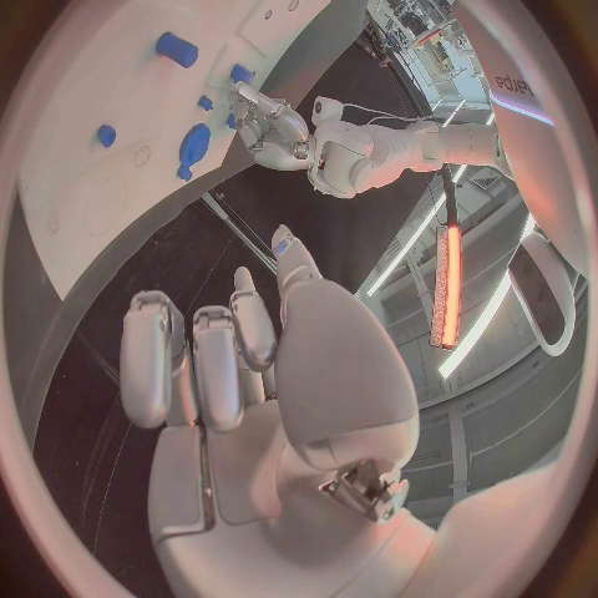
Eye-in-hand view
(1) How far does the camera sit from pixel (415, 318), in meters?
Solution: Pixel (415, 318) sits about 2.400 m away.
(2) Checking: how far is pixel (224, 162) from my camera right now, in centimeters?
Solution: The camera is 38.1 cm from pixel (224, 162).
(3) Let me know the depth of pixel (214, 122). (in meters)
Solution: Maybe 0.216 m.
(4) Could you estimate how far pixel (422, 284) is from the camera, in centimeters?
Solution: Close to 213.4 cm.
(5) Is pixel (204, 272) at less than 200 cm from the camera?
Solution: yes
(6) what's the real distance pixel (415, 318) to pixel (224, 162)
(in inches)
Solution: About 121.1 in, straight-line.
